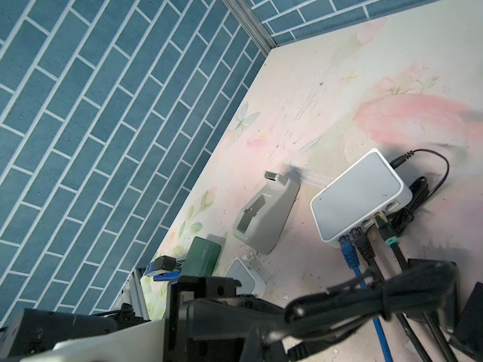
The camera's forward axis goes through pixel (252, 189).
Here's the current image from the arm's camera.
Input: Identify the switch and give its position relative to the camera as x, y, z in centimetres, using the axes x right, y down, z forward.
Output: (11.2, -1.2, 26.4)
